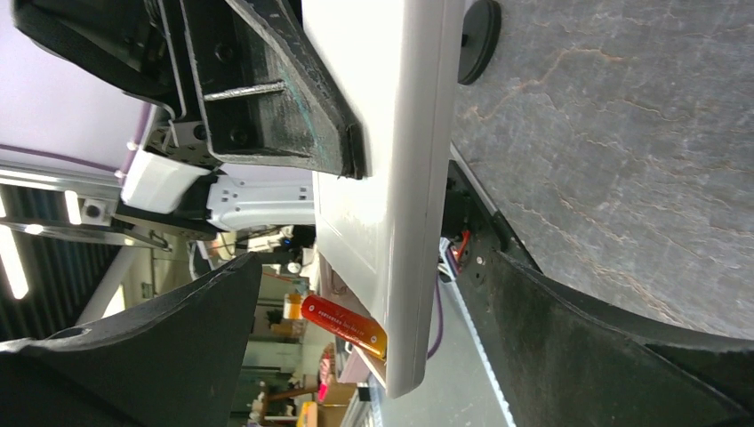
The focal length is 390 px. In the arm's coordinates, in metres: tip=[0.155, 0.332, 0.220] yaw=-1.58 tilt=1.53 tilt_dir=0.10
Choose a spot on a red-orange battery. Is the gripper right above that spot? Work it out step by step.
Red-orange battery: at (343, 326)
Spot straight below the gripper: (371, 258)
Error right in the picture ≈ -0.004 m
Error up in the picture ≈ -0.026 m
Picture right, in the arm's axes = (cos(yaw), sin(yaw)) = (cos(-1.58), sin(-1.58)) = (-0.009, -1.000)
Picture up, in the arm's axes = (-sin(yaw), cos(yaw)) = (1.000, -0.009)
Move = error right * picture right + error up * picture up = -0.004 * (-0.009, -1.000) + (-0.026) * (1.000, -0.009) = (-0.026, 0.004) m
New position = tip + move = (0.155, 0.332) + (-0.026, 0.004) = (0.129, 0.336) m
Length of the move = sqrt((-0.026)^2 + 0.004^2) = 0.026 m
Lined up (within 0.02 m)? 0.026 >= 0.02, so no
